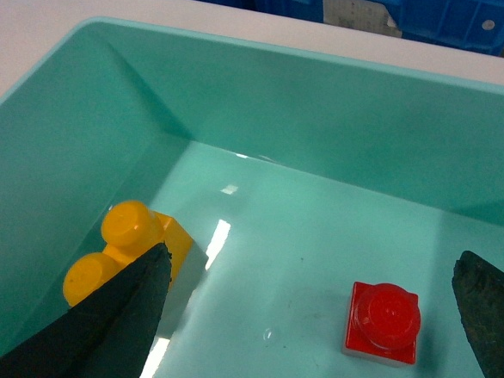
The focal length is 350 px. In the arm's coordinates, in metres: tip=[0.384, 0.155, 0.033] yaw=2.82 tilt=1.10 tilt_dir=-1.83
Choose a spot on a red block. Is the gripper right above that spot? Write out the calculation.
Red block: at (384, 321)
Where the gripper would land: (318, 329)
Error right in the picture ≈ 0.029 m
Error up in the picture ≈ -0.006 m, after correcting for the viewing angle (in raw pixels, the point is above the landing spot)
Picture right, in the arm's axes = (cos(yaw), sin(yaw)) = (cos(2.82), sin(2.82)) = (-0.949, 0.316)
Picture up, in the arm's axes = (-sin(yaw), cos(yaw)) = (-0.316, -0.949)
Move = error right · picture right + error up · picture up = 0.029 · (-0.949, 0.316) + (-0.006) · (-0.316, -0.949) = (-0.026, 0.015) m
New position = tip + move = (0.384, 0.155) + (-0.026, 0.015) = (0.358, 0.170) m
Length of the move = √((-0.026)² + 0.015²) = 0.030 m
Lined up (within 0.02 m)? 0.030 ≥ 0.02, so no
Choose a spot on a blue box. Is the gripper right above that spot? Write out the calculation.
Blue box: at (284, 94)
Where the gripper would land: (318, 329)
Error right in the picture ≈ -0.012 m
Error up in the picture ≈ 0.109 m
Picture right, in the arm's axes = (cos(yaw), sin(yaw)) = (cos(2.82), sin(2.82)) = (-0.949, 0.316)
Picture up, in the arm's axes = (-sin(yaw), cos(yaw)) = (-0.316, -0.949)
Move = error right · picture right + error up · picture up = -0.012 · (-0.949, 0.316) + 0.109 · (-0.316, -0.949) = (-0.023, -0.107) m
New position = tip + move = (0.384, 0.155) + (-0.023, -0.107) = (0.361, 0.048) m
Length of the move = √((-0.023)² + (-0.107)²) = 0.109 m
Lined up (within 0.02 m)? 0.109 ≥ 0.02, so no
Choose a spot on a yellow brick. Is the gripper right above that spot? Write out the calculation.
Yellow brick: at (130, 244)
Where the gripper would land: (318, 329)
Error right in the picture ≈ -0.095 m
Error up in the picture ≈ 0.032 m
Picture right, in the arm's axes = (cos(yaw), sin(yaw)) = (cos(2.82), sin(2.82)) = (-0.949, 0.316)
Picture up, in the arm's axes = (-sin(yaw), cos(yaw)) = (-0.316, -0.949)
Move = error right · picture right + error up · picture up = -0.095 · (-0.949, 0.316) + 0.032 · (-0.316, -0.949) = (0.080, -0.060) m
New position = tip + move = (0.384, 0.155) + (0.080, -0.060) = (0.464, 0.095) m
Length of the move = √(0.080² + (-0.060)²) = 0.100 m
Lined up (within 0.02 m)? 0.100 ≥ 0.02, so no
